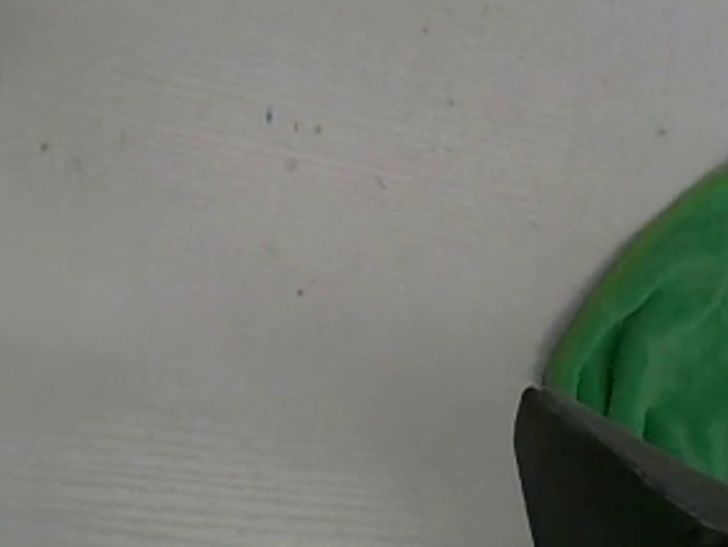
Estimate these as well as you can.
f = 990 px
Q1. For my depth test, please say which of the spot at pixel (704, 124) and the spot at pixel (1, 245) is the farther object.
A1. The spot at pixel (704, 124)

Q2. For my depth test, please say which of the spot at pixel (434, 523) and the spot at pixel (76, 215) is the farther object.
A2. The spot at pixel (434, 523)

Q3. Camera-to-spot at pixel (333, 412) range in cm?
A3. 35.9 cm

Q4. what depth is the spot at pixel (439, 480) at
Measure in cm.
A4. 37.4 cm

